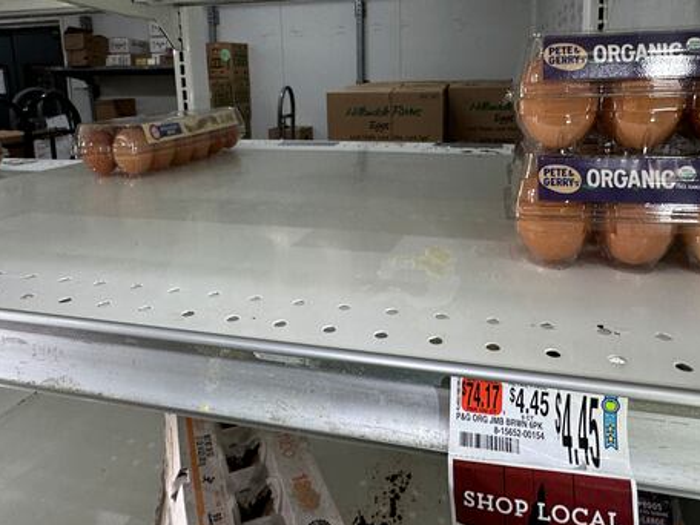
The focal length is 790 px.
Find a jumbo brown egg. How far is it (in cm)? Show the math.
Pixel: (554, 109)
Edges: (521, 83), (587, 132)
Apparent span = √((587 − 521)² + (132 − 83)²) = 82 px
Actual span ≈ 4.9 cm
Depth = focal length × actual span ÷ apparent span = 790 × 4.9 ÷ 82 = 47.2 cm
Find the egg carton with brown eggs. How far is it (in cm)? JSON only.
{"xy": [651, 88], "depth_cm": 45.2}
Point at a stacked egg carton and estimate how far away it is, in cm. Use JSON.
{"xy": [650, 146], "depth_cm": 46.4}
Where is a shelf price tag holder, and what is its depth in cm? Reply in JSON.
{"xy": [544, 478], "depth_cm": 34.5}
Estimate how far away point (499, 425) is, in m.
0.347
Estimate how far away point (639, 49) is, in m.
0.448
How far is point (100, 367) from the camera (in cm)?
38.9
